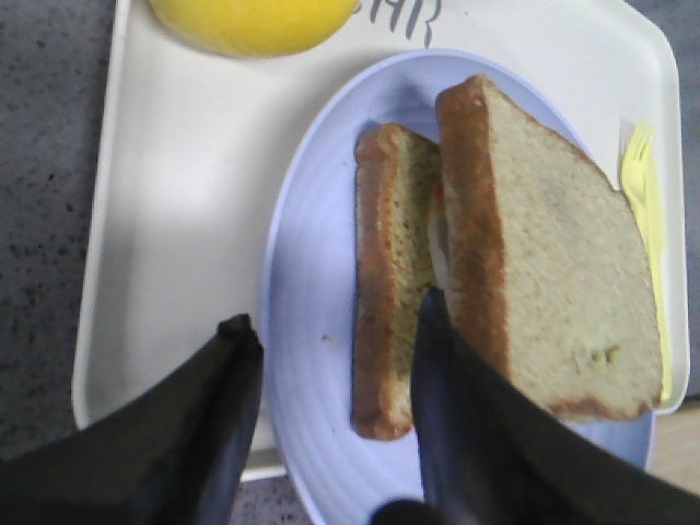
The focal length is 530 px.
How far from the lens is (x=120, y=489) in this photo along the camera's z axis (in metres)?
0.060

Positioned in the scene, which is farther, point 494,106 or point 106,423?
point 494,106

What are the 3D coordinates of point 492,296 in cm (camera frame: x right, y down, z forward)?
(4.3, 1.8, 16.2)

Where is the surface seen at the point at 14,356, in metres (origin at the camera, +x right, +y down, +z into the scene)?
(-0.093, 0.033, 0.150)

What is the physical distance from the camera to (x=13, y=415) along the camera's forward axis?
14.9cm

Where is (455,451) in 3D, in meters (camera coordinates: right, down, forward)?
(0.019, 0.038, 0.097)

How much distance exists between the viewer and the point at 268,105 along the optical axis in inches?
8.00

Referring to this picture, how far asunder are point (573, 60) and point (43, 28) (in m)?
0.294

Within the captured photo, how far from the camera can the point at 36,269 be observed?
0.508ft

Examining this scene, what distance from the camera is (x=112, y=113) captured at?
6.50 inches

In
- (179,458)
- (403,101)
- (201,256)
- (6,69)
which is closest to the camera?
(179,458)

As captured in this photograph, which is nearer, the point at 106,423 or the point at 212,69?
the point at 106,423

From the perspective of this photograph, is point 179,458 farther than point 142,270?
No

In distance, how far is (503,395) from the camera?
3.53 inches

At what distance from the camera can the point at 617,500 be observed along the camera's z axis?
63 mm

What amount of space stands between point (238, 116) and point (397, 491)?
153 millimetres

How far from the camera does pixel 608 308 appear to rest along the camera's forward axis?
214 millimetres

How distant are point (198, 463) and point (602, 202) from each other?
20.8cm

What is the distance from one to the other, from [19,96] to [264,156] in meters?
0.078

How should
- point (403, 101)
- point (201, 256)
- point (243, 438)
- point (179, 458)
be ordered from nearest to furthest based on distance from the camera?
point (179, 458) → point (243, 438) → point (201, 256) → point (403, 101)

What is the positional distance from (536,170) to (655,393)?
0.119m

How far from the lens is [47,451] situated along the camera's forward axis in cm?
6.8

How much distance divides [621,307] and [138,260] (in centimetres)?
18.9
